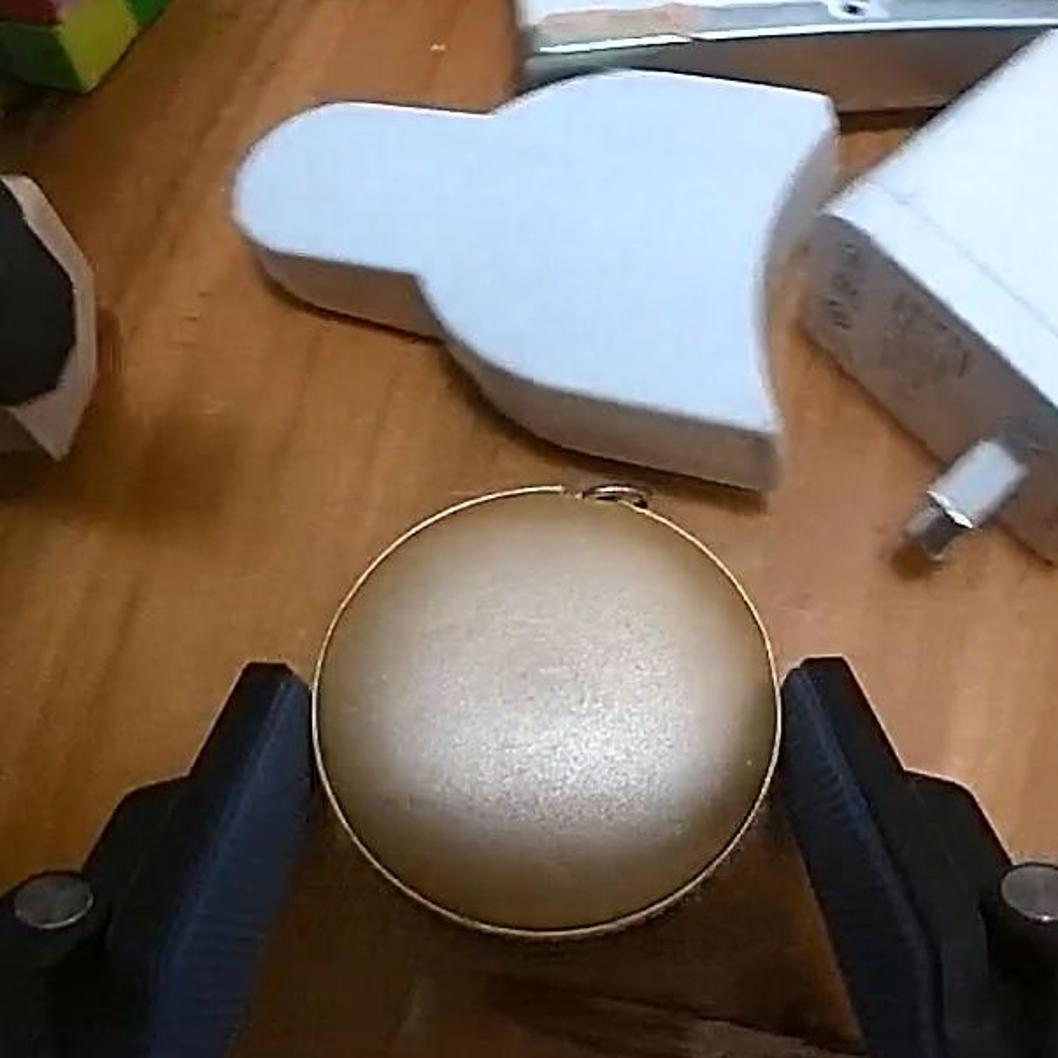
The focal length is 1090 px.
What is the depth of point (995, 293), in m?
0.12
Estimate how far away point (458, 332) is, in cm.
13.4
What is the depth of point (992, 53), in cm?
15.0
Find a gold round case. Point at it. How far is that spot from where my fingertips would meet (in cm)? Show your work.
Where the fingertips would meet: at (559, 705), depth: about 12.9 cm
Gold round case: at (548, 683), depth: about 10.6 cm
Forward = object depth - fingertip depth = 10.6 - 12.9 = -2.3 cm
Right of the fingertips: about -0.1 cm
Down from the fingertips: about -0.9 cm
Straight-line distance = sqrt(forward^2 + right^2 + down^2) = sqrt((-2.3)^2 + (-0.1)^2 + (-0.9)^2) = 2.5 cm
